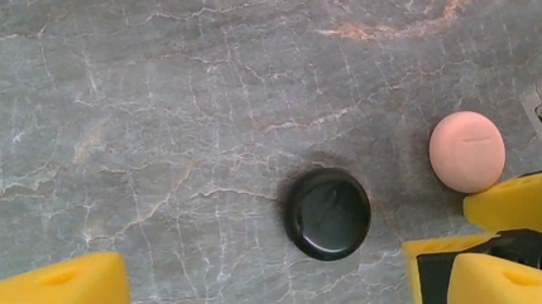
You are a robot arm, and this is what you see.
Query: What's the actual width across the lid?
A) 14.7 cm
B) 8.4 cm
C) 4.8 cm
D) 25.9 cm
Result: C
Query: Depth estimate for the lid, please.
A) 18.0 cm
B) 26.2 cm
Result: B
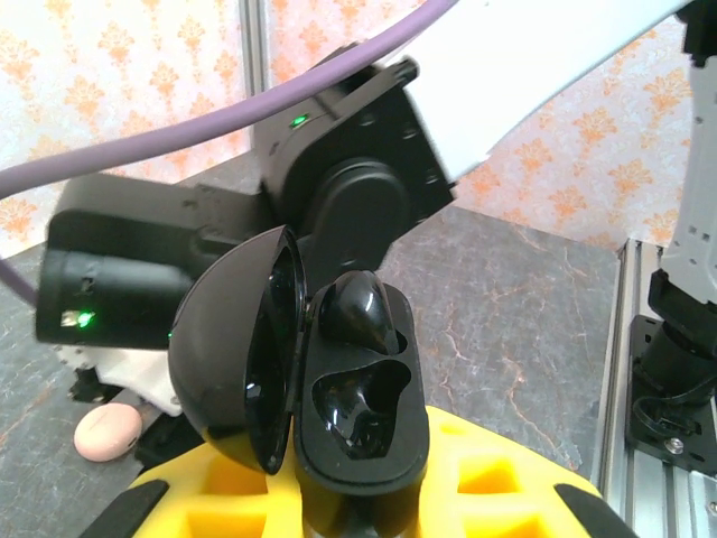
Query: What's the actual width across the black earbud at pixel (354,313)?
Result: 1.3 cm
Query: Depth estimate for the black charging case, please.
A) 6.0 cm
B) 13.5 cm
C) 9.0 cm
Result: A
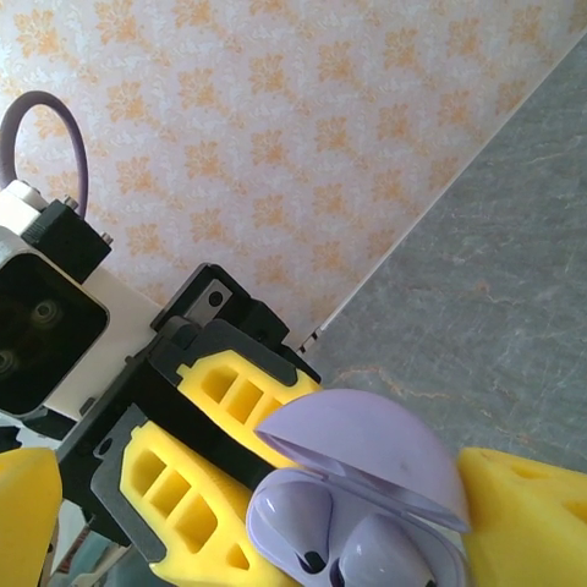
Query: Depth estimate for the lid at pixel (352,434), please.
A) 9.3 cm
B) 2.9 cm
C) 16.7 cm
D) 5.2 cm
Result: A
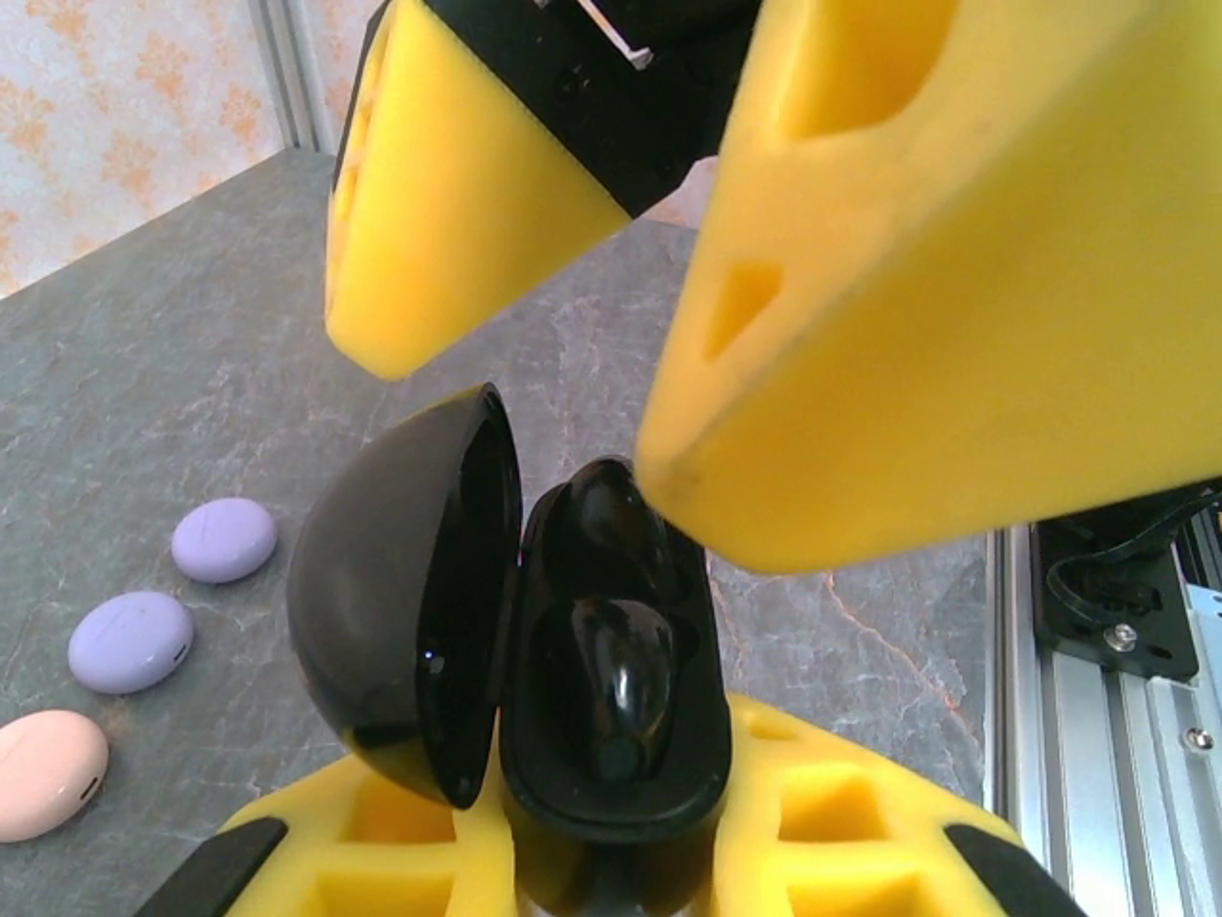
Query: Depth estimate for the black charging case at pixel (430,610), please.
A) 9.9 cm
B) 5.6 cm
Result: B
